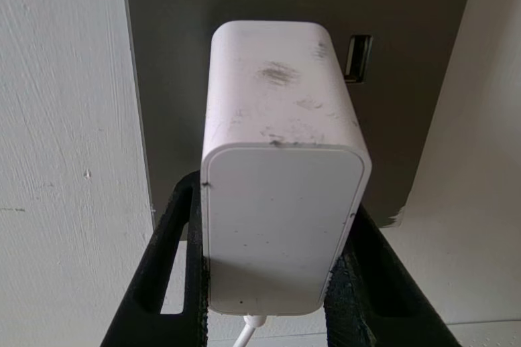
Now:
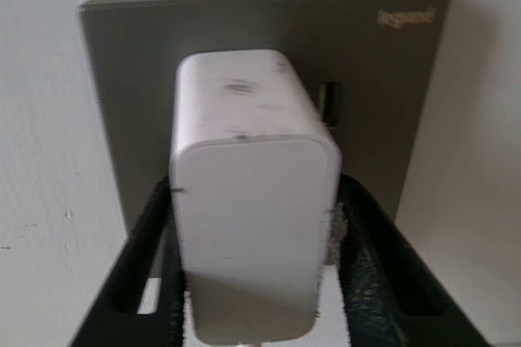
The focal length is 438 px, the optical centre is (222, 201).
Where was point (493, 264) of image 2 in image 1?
[502, 236]
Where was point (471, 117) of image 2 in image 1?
[489, 79]
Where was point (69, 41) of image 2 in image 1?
out of view
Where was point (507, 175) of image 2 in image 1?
out of view
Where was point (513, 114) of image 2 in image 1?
out of view
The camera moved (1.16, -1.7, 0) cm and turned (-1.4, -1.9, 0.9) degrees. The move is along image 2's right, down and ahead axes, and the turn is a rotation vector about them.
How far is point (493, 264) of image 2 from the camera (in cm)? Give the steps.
Match in image 1: (502, 236)
Lens distortion: small
Corrected for the turn = (502, 236) rotated by (1.4, 1.9, -0.9) degrees = (523, 221)
Parallax in y = 221 - 264 = -43 px
Pixels from centre = 221 - 201 = 20 px
Depth = (focal length · move down - pixels from centre · move ahead) / parallax = (438 · (-1.7) - 20 · 0) / (-43) = (-744.6 - 0) / (-43) = -744.6 / (-43) = 17.3 cm
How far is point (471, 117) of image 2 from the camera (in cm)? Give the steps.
Match in image 1: (489, 79)
Lens distortion: small
Corrected for the turn = (489, 79) rotated by (1.4, 1.9, -0.9) degrees = (509, 60)
Parallax in y = 60 - 117 = -57 px
Pixels from centre = 60 - 201 = -141 px
Depth = (focal length · move down - pixels from centre · move ahead) / parallax = (438 · (-1.7) - (-141) · 0) / (-57) = (-744.6 - 0) / (-57) = -744.6 / (-57) = 13.1 cm
